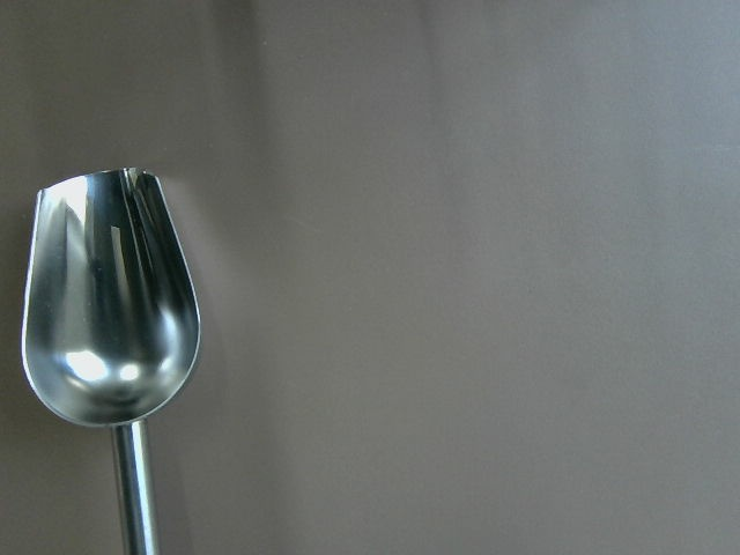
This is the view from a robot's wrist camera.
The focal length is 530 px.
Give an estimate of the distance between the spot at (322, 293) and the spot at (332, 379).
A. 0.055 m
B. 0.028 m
A.
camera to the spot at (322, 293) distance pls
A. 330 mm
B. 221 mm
A.
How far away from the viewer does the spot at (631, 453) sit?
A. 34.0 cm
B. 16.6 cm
A.
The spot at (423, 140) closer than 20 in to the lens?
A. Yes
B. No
A.
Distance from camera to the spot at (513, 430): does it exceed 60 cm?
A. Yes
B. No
B.
